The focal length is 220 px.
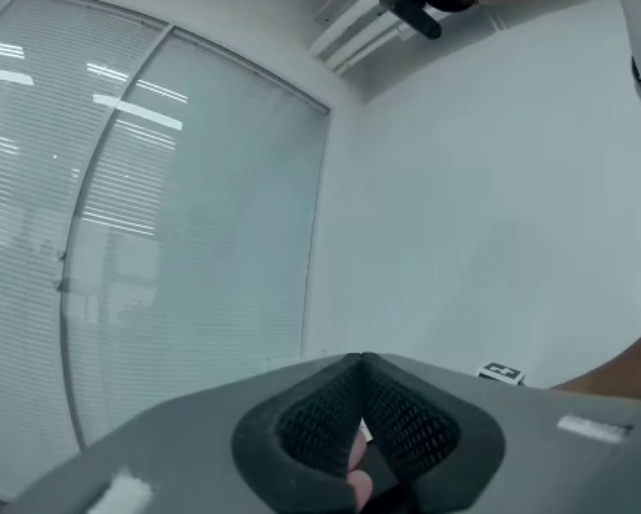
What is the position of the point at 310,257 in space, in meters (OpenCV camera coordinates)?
(-0.051, 0.004, 1.178)

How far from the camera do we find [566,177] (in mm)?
465

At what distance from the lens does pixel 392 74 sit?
119.7 centimetres

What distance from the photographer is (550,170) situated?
1.679 ft

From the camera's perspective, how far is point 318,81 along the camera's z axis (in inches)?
46.32

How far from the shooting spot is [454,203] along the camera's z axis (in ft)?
2.713

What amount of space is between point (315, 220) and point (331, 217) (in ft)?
0.347

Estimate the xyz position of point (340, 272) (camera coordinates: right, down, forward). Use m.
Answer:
(0.112, 0.089, 1.270)

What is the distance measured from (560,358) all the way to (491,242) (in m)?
0.491

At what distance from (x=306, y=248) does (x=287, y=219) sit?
0.602 ft

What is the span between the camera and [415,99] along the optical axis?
1030 millimetres

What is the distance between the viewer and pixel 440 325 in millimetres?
819

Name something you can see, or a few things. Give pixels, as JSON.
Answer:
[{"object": "window", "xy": [114, 238]}]

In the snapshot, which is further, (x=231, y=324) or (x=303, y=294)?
(x=303, y=294)

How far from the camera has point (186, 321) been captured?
0.860 m

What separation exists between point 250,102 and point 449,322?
138.2 centimetres

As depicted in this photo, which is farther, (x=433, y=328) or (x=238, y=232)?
(x=238, y=232)

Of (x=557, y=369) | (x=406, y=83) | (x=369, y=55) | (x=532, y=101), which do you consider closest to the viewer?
(x=557, y=369)
